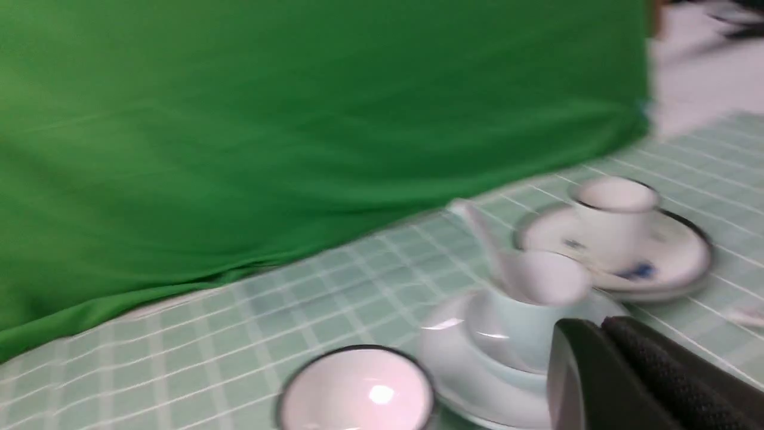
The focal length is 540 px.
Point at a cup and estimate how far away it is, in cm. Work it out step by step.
Pixel: (616, 202)
Edge pixels: (595, 266), (620, 177)
Span in pixels = sqrt((620 - 595)^2 + (266 - 177)^2) = 92 px
Physical span: about 9.6 cm
Distance = focal length * physical span / span in pixels = 540 * 9.6 / 92 = 56.3 cm
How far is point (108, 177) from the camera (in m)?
0.565
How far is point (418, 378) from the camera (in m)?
0.399
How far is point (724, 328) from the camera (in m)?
0.470
